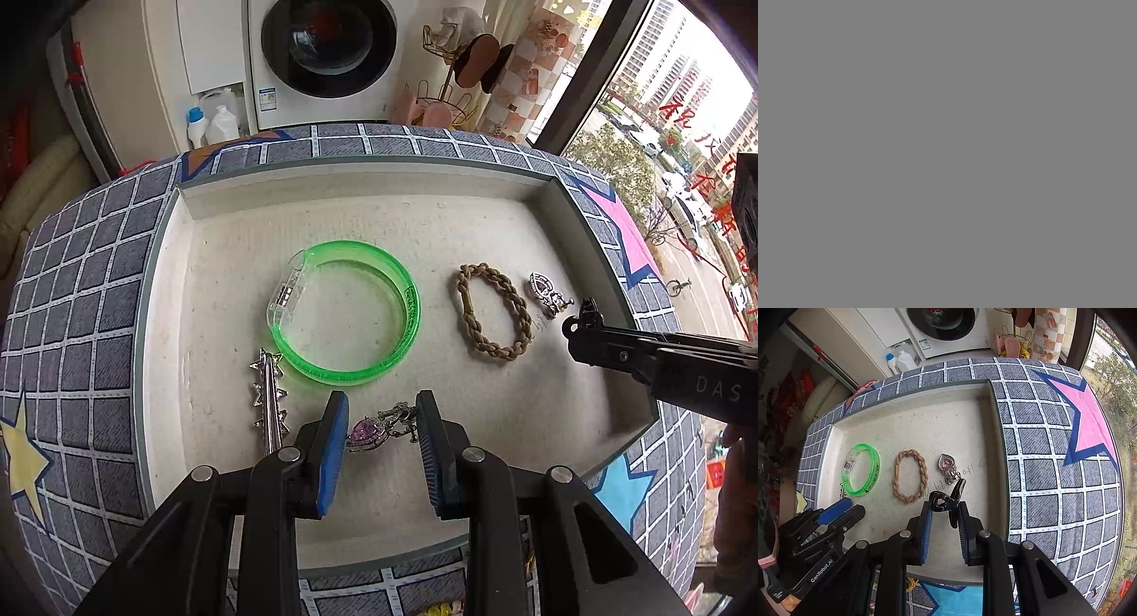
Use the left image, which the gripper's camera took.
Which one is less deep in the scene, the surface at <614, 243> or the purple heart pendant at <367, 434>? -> the purple heart pendant at <367, 434>
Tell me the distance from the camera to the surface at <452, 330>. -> 158 mm
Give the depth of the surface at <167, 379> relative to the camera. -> 118 mm
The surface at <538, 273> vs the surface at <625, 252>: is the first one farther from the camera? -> no
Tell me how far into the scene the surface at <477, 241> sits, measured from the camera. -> 188 mm
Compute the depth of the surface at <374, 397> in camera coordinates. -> 139 mm
